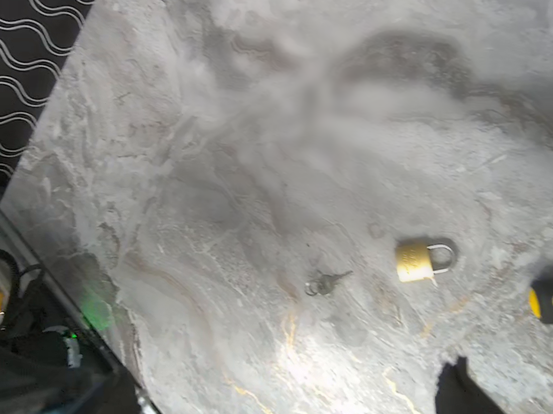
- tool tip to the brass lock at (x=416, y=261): 21 centimetres
